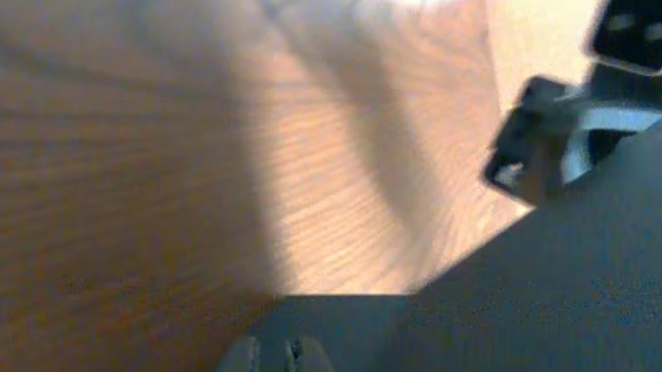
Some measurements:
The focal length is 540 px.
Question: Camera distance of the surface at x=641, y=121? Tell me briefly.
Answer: The surface at x=641, y=121 sits about 0.262m away.

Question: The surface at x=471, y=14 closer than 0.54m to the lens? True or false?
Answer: false

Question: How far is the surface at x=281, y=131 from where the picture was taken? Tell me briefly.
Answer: Maybe 0.361m.

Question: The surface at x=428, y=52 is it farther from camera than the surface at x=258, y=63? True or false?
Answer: true

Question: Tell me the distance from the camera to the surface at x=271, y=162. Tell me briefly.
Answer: I'd estimate 0.347m.

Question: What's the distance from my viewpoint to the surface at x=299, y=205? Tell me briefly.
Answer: Around 0.374m.

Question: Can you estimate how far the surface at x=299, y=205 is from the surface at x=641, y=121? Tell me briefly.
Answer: It's about 0.205m.

